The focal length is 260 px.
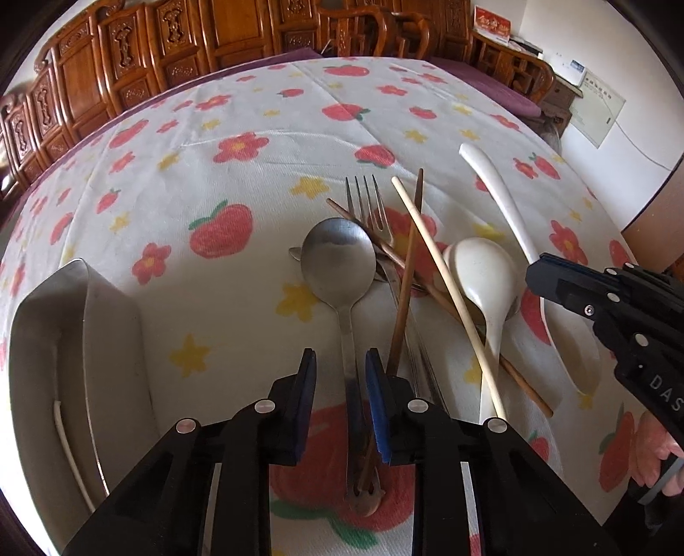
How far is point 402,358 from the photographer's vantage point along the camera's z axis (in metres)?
0.13

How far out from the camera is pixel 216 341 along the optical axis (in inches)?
5.29

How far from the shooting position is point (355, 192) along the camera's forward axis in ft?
0.61

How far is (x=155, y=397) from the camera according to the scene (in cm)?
11.6

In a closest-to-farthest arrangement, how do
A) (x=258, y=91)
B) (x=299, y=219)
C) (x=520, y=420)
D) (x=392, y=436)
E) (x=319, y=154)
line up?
(x=392, y=436), (x=520, y=420), (x=299, y=219), (x=319, y=154), (x=258, y=91)

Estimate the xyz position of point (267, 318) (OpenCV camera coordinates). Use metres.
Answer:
(-0.041, 0.015, 0.142)

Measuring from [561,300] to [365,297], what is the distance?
0.350 feet

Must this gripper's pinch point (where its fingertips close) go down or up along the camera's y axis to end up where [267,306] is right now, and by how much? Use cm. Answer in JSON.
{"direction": "up", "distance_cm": 2.6}

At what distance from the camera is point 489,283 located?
0.13 metres

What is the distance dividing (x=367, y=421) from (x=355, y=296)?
6.8cm

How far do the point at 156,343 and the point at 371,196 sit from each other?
17.9 centimetres

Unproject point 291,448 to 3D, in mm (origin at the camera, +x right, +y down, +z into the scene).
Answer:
(-14, 44, 63)

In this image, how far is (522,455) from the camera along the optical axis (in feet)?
0.16

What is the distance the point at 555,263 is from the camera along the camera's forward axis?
99 mm

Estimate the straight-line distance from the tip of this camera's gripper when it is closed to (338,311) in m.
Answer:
0.03

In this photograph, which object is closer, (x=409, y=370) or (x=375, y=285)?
(x=409, y=370)

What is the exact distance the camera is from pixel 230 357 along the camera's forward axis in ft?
0.43

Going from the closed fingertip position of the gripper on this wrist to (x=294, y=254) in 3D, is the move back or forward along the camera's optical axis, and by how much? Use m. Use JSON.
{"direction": "forward", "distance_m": 0.029}

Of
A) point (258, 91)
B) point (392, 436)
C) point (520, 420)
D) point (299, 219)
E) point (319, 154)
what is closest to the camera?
point (392, 436)

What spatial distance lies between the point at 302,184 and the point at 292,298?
0.312 ft

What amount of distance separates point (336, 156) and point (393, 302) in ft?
0.46

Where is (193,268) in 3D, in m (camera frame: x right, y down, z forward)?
(-0.097, -0.015, 0.154)

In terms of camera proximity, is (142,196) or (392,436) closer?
(392,436)

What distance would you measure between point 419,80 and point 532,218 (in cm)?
33.0

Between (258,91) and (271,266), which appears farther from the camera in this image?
(258,91)

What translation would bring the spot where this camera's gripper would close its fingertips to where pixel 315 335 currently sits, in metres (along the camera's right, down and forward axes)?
(-0.014, -0.011, 0.008)

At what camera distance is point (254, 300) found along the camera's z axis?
146 millimetres
